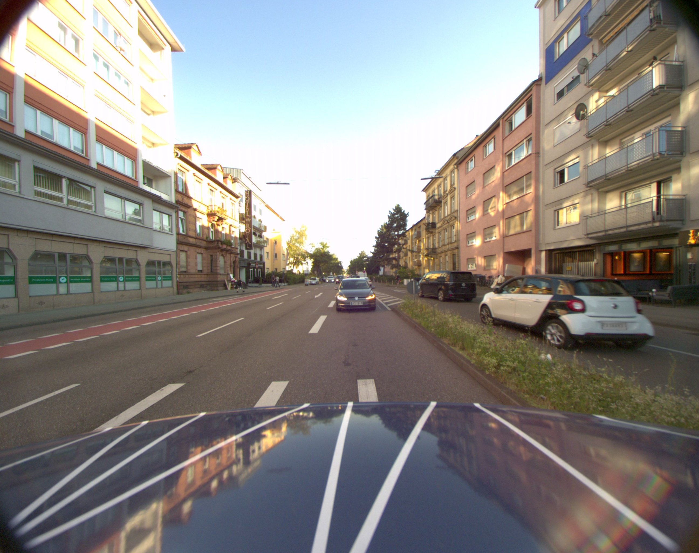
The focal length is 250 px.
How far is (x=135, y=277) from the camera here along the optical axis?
18.0 meters

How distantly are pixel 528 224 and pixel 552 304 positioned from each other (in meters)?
17.5

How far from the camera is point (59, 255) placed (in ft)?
43.7

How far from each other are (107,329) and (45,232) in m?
8.34

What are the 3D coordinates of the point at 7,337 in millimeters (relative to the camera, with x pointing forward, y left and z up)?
(8174, 11433, -1941)

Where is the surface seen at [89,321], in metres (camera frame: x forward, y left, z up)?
(11.11, 11.83, -1.90)

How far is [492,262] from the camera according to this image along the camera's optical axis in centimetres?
2457

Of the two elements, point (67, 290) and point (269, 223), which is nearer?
point (67, 290)

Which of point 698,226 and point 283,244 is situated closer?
point 698,226

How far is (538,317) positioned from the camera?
5.42 metres

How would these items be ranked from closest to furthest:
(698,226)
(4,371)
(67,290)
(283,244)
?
(4,371) < (698,226) < (67,290) < (283,244)

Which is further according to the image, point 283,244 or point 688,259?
point 283,244

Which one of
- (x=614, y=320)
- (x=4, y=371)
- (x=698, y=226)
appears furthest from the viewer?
(x=698, y=226)

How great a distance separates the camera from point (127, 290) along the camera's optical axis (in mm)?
17382

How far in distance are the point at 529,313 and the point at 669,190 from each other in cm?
1301

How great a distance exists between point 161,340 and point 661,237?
66.2ft

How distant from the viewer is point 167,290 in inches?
833

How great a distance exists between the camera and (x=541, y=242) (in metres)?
18.0

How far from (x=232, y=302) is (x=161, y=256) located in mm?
8441

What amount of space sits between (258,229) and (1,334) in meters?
35.2

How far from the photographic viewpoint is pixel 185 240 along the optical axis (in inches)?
930

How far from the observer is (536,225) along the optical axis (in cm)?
1803

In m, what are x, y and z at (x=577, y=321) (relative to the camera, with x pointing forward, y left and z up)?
(4.50, -4.16, -0.78)
